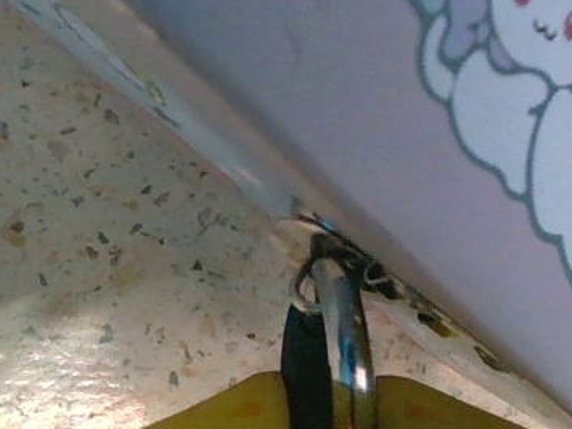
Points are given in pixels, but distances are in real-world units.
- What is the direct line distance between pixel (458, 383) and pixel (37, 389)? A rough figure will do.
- Roughly 10 centimeters.
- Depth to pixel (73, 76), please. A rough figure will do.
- Roughly 10 centimeters.
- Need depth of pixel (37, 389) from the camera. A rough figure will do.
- Roughly 11 centimeters.
